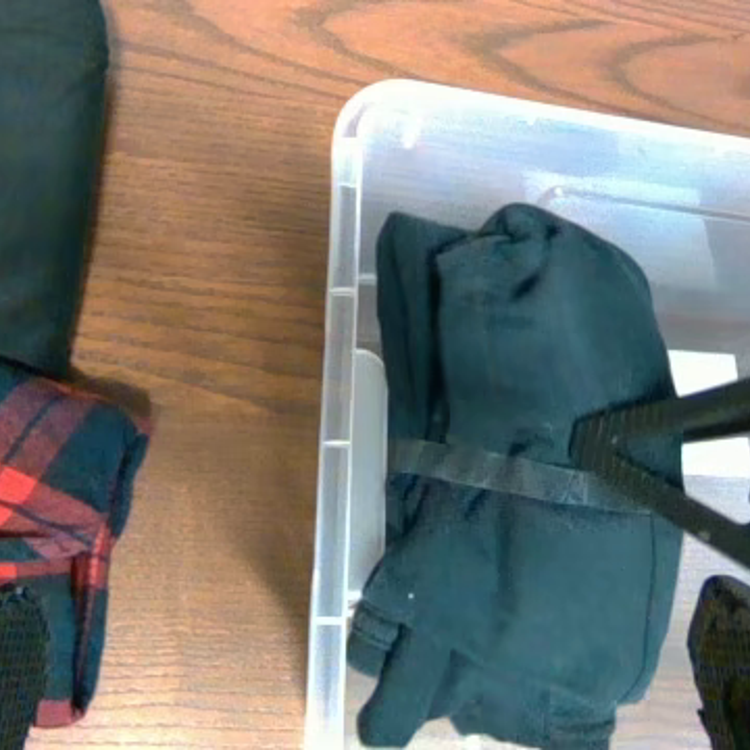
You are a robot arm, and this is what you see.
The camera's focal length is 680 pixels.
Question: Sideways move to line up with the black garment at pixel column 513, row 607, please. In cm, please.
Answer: Right: 5.4 centimeters

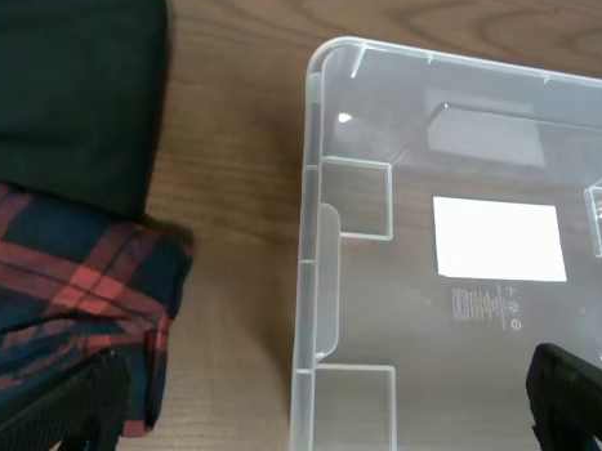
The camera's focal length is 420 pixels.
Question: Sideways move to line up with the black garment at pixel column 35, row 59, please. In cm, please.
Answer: Left: 20.4 centimeters

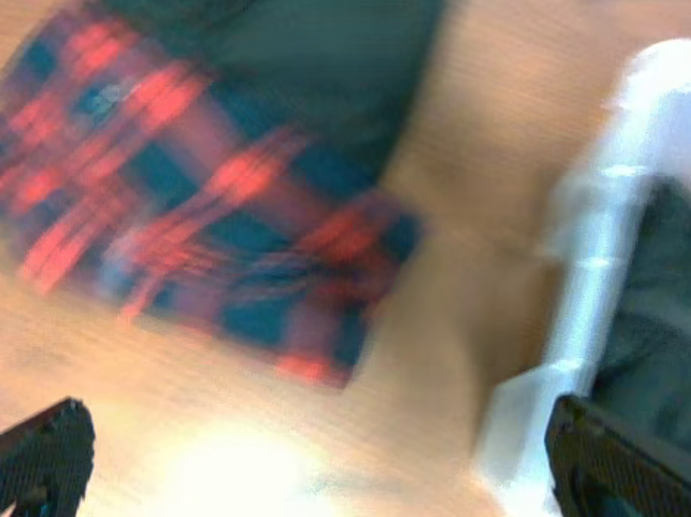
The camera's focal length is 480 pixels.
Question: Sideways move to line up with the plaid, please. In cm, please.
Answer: Left: 9.3 centimeters

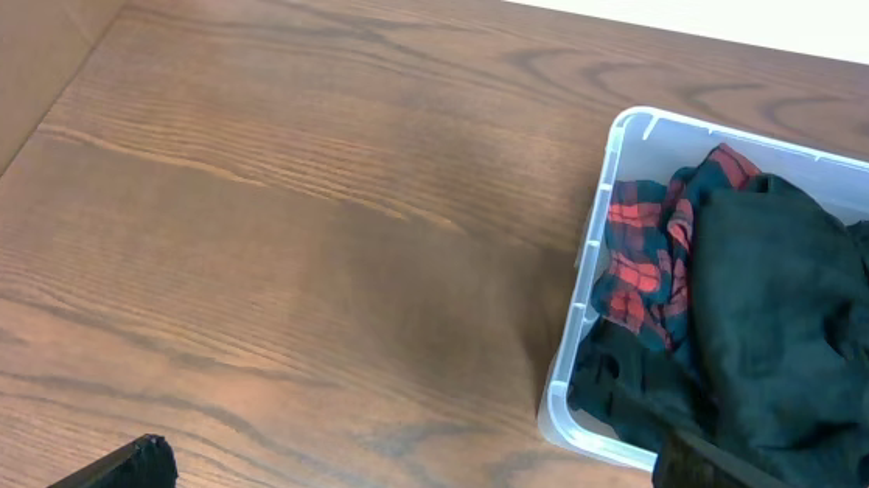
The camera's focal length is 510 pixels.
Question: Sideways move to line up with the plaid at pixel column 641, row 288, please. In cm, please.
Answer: Right: 16.4 centimeters

